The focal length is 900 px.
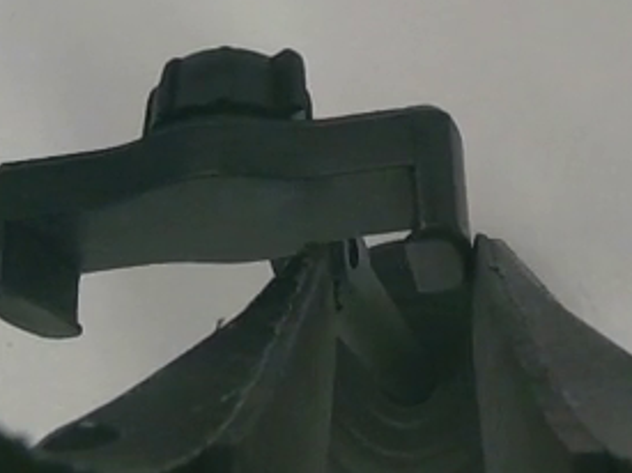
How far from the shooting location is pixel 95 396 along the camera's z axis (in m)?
0.363

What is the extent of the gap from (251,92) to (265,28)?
27.8 cm

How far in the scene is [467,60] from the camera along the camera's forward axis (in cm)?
37.9

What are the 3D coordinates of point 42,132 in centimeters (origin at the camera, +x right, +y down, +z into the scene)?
(-12.4, -4.9, 42.2)

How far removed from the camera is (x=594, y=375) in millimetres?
90

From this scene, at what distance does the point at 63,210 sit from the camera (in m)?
0.146

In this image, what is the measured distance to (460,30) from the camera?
0.387 m

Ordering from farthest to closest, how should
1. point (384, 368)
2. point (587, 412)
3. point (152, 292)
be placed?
point (152, 292) → point (384, 368) → point (587, 412)

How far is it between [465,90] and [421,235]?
25.0 cm

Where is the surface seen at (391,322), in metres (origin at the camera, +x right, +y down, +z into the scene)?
(0.023, 0.025, 0.268)

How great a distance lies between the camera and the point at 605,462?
63 mm

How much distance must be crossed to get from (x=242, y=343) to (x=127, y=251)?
5.8cm

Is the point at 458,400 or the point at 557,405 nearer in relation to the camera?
the point at 557,405

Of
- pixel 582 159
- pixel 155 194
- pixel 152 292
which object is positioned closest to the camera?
pixel 155 194

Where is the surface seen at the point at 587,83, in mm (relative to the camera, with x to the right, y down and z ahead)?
(113, -64, 361)

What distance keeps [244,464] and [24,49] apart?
0.411 meters

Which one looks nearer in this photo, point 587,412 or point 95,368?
point 587,412

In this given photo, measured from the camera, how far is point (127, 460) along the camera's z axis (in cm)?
7.2

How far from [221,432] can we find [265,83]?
8.0 cm

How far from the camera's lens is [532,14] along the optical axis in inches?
14.99

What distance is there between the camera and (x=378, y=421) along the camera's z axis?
0.318 meters

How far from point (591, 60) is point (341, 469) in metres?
0.193
